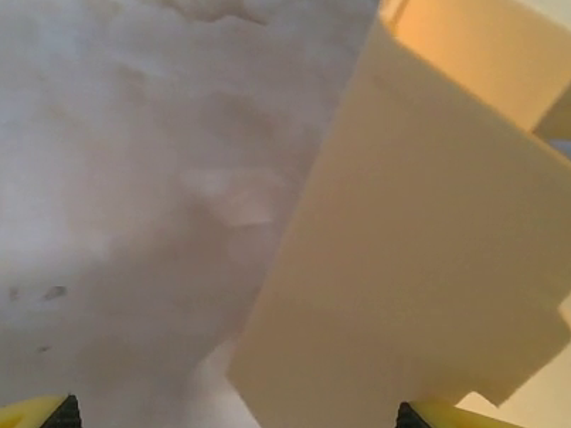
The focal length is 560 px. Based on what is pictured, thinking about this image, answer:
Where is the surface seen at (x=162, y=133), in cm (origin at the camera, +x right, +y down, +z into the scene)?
(-3.8, -2.5, 17.0)

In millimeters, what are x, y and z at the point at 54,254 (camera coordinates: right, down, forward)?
(-59, 10, 138)

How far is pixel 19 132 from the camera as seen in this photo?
0.470ft

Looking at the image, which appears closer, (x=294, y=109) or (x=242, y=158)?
(x=242, y=158)

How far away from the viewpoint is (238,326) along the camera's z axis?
16.2 cm

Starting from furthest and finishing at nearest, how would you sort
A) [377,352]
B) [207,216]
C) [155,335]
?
[207,216], [155,335], [377,352]

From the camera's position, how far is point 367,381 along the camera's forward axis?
12.2 centimetres

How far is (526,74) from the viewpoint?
0.108 meters

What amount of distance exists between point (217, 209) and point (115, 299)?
45 mm

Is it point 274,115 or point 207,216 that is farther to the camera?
point 274,115

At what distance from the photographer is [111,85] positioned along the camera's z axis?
166 mm

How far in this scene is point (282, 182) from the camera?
192 mm

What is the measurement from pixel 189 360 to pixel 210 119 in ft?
0.259

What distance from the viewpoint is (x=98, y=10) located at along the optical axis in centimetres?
17.3

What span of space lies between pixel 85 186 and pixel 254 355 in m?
0.065

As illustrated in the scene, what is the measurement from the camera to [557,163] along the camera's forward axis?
8.5 cm

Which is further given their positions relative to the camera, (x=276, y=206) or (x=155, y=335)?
(x=276, y=206)

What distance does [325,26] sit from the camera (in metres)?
0.239

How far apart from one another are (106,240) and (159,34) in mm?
77

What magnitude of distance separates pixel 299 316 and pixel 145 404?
0.046 meters

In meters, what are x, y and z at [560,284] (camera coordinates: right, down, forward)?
(0.042, 0.011, 0.090)

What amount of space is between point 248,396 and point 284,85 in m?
0.115

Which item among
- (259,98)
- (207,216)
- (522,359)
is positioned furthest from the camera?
(259,98)
